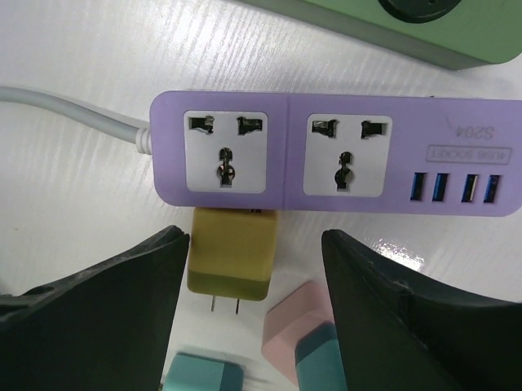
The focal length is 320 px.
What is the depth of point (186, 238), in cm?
15.0
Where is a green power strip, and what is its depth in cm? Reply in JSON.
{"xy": [453, 34], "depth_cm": 11.8}
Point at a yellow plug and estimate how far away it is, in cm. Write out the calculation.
Position in the image: (232, 242)
Opposite edges: (190, 248), (273, 256)
Apparent span = √((273 - 190)² + (256 - 248)²) = 83 px
Actual span ≈ 3.9 cm
Distance from the camera = focal length × actual span / apparent span = 320 × 3.9 / 83 = 15.0 cm
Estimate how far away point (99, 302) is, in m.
0.070
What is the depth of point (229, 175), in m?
0.136
